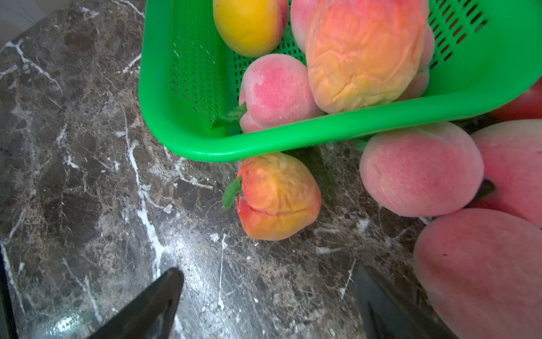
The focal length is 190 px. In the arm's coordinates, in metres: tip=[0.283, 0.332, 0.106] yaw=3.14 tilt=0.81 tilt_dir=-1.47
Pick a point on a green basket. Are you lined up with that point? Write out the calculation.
Green basket: pixel (486, 64)
Spot straight below the gripper: (281, 259)
Offset right in the picture ≈ 0.144 m
Offset up in the picture ≈ 0.119 m
Picture right, in the arm's axes = (cos(yaw), sin(yaw)) = (cos(3.14), sin(3.14)) = (-1.000, 0.002)
Picture up, in the arm's axes = (-sin(yaw), cos(yaw)) = (-0.002, -1.000)
Move = offset right × picture right + offset up × picture up = 0.144 × (-1.000, 0.002) + 0.119 × (-0.002, -1.000) = (-0.144, -0.119) m
Target = tip + move = (0.283, 0.332) + (-0.144, -0.119) = (0.139, 0.213) m
Length of the move = √((-0.144)² + (-0.119)²) = 0.187 m
Lined up (within 0.02 m)? 0.187 ≥ 0.02, so no
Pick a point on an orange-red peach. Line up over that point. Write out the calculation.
Orange-red peach: pixel (279, 201)
Spot straight below the gripper: (281, 259)
Offset right in the picture ≈ 0.003 m
Offset up in the picture ≈ 0.040 m
Picture right, in the arm's axes = (cos(yaw), sin(yaw)) = (cos(3.14), sin(3.14)) = (-1.000, 0.002)
Picture up, in the arm's axes = (-sin(yaw), cos(yaw)) = (-0.002, -1.000)
Move = offset right × picture right + offset up × picture up = 0.003 × (-1.000, 0.002) + 0.040 × (-0.002, -1.000) = (-0.003, -0.040) m
Target = tip + move = (0.283, 0.332) + (-0.003, -0.040) = (0.280, 0.292) m
Length of the move = √((-0.003)² + (-0.040)²) = 0.040 m
Already lined up (within 0.02 m)? 0.040 ≥ 0.02, so no
